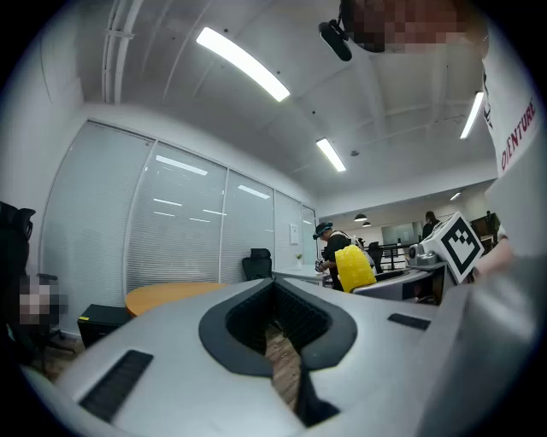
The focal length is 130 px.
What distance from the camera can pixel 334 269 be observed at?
133.4cm

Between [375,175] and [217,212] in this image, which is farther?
[375,175]

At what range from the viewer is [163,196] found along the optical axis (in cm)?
119.8

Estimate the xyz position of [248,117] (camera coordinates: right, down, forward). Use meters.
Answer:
(-0.504, -2.049, 2.234)

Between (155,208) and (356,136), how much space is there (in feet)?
12.800

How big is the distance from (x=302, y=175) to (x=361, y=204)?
190.7 cm

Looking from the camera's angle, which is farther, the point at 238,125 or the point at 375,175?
the point at 375,175

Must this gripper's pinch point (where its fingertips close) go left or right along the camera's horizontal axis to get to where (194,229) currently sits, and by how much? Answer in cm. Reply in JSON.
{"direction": "left", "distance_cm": 94.9}

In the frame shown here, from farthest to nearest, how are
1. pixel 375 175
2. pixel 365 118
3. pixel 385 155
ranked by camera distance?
pixel 375 175, pixel 385 155, pixel 365 118

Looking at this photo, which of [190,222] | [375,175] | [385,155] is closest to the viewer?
[190,222]

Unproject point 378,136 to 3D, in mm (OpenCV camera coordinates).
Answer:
(2467, -1905, 2229)

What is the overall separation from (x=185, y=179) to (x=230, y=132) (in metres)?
1.272

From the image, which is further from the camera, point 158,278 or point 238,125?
point 238,125

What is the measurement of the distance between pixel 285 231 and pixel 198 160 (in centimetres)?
198.2

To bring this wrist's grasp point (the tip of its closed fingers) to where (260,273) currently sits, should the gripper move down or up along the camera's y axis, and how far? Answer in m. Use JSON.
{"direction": "down", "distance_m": 0.745}

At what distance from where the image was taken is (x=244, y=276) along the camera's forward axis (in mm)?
1739

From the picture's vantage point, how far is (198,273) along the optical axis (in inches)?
52.64

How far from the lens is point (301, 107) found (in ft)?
6.640

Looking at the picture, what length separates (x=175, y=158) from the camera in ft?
4.370

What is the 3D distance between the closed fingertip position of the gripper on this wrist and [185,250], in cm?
158.5

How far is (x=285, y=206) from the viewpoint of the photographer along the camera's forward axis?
2.800 metres

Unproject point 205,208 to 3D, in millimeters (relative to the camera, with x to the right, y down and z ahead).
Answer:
(-868, -108, 1551)

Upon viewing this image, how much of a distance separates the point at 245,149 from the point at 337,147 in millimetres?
2217

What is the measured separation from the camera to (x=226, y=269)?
158.1cm

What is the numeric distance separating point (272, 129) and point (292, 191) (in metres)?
1.529

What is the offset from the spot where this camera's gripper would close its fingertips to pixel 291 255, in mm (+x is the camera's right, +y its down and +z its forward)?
(369, 756, 2509)

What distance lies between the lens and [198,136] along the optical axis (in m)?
1.581
